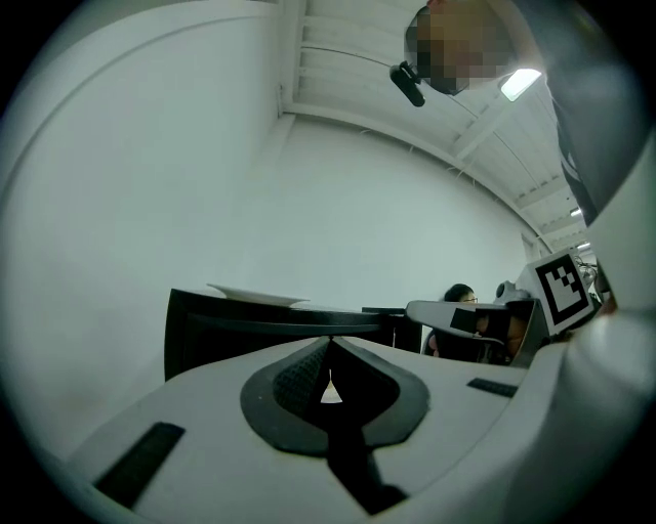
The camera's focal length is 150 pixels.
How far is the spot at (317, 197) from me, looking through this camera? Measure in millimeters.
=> Approx. 1051 millimeters.
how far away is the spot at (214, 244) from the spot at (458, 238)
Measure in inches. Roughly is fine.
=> Approx. 75 inches.
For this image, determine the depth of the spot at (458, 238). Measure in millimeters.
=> Approx. 1213 millimeters.
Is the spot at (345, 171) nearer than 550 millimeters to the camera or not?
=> No.
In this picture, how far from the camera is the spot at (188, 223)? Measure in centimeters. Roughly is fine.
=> Approx. 49 centimeters.
